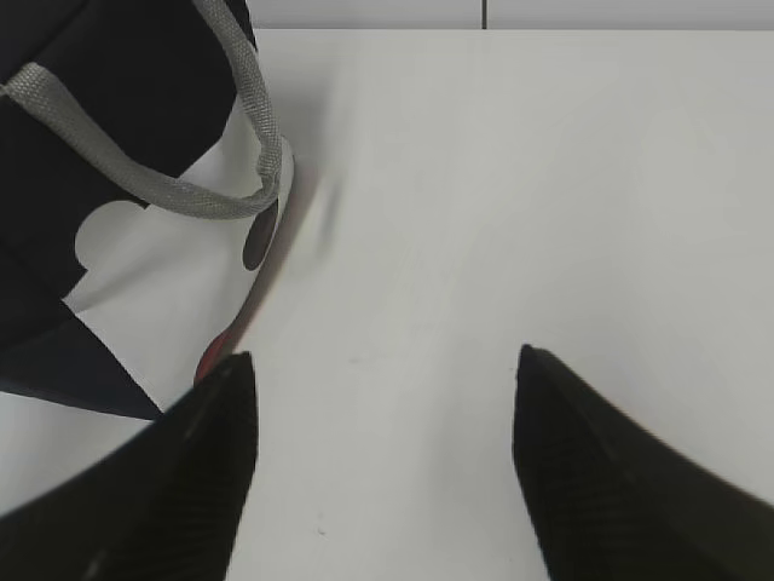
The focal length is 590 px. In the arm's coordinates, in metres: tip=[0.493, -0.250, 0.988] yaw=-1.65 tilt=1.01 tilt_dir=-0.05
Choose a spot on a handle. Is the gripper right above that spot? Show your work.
Handle: at (183, 200)
Going straight down, the gripper lands at: (401, 554)
Gap right in the picture ~ -0.106 m
Gap up in the picture ~ 0.154 m
Picture right, in the arm's axes = (cos(yaw), sin(yaw)) = (cos(-1.65), sin(-1.65)) = (-0.079, -0.997)
Picture up, in the arm's axes = (-sin(yaw), cos(yaw)) = (0.997, -0.079)
Move = gap right * picture right + gap up * picture up = -0.106 * (-0.079, -0.997) + 0.154 * (0.997, -0.079) = (0.162, 0.094) m
New position = tip + move = (0.493, -0.250) + (0.162, 0.094) = (0.655, -0.156) m
Distance to move = sqrt(0.162**2 + 0.094**2) = 0.187 m
Lined up (within 0.02 m)? 0.187 >= 0.02, so no
